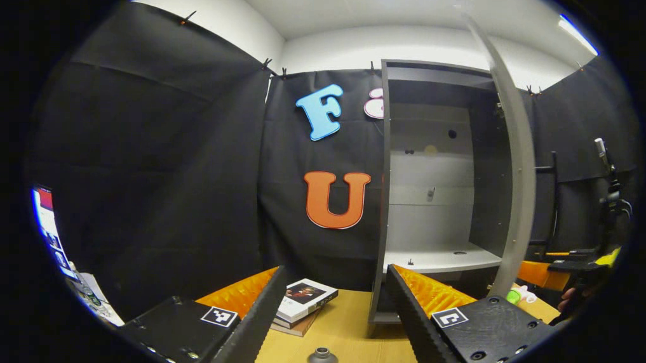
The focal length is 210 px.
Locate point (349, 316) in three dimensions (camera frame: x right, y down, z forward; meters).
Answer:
(0.081, 0.568, 0.591)

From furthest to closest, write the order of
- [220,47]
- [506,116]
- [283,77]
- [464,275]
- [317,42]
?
[317,42]
[283,77]
[220,47]
[464,275]
[506,116]

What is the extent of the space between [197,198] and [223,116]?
0.419 m

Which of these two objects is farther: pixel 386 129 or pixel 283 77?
pixel 283 77

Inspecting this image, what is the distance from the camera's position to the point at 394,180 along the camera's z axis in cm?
67.2

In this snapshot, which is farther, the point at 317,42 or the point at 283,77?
the point at 317,42

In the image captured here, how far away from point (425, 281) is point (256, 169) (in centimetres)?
95.0

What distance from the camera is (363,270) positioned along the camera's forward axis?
0.818 m

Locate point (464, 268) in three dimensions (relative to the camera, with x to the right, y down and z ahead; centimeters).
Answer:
(33.6, 24.3, 36.0)

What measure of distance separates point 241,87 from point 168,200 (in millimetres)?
677

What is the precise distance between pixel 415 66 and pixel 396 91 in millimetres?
120

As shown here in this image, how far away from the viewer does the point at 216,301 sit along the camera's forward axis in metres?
0.085

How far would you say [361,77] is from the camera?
0.965 meters

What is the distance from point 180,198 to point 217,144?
0.309 metres

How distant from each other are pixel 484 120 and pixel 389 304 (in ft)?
2.440

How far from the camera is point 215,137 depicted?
77.7cm

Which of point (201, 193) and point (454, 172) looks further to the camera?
point (201, 193)

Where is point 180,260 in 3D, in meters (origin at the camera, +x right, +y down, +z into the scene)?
(-0.610, 0.372, 0.636)

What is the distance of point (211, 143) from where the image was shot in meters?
0.765

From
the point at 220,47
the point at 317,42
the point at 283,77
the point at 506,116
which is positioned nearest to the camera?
the point at 506,116

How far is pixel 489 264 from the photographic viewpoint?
0.338 m

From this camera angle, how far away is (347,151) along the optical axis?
0.928 m

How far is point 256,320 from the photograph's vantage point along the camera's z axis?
3.12 inches
